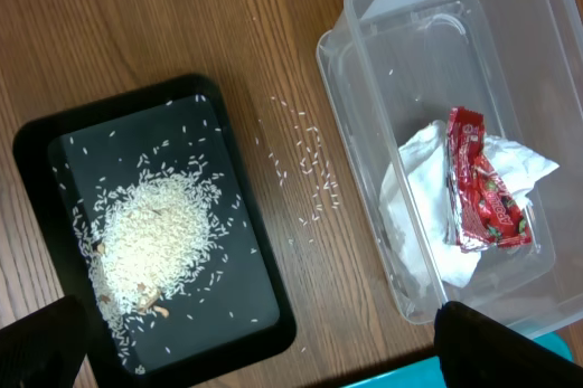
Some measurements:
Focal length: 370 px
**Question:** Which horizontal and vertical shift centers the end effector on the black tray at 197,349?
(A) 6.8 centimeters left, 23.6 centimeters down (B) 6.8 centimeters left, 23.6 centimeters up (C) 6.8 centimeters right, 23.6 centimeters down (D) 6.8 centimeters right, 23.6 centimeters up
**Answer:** A

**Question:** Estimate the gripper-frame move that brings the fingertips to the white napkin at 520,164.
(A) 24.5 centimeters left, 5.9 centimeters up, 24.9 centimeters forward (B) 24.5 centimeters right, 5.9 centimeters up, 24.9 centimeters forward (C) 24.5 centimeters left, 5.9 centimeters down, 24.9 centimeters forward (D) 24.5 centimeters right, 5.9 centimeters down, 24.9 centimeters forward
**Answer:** D

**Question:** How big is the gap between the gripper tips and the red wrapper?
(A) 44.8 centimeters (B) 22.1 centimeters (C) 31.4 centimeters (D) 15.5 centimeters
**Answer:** C

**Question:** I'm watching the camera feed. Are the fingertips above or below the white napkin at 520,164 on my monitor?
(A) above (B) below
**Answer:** B

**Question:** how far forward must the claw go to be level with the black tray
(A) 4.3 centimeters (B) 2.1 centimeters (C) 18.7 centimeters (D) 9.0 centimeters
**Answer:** C

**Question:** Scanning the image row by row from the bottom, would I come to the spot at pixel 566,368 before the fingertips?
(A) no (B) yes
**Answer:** B

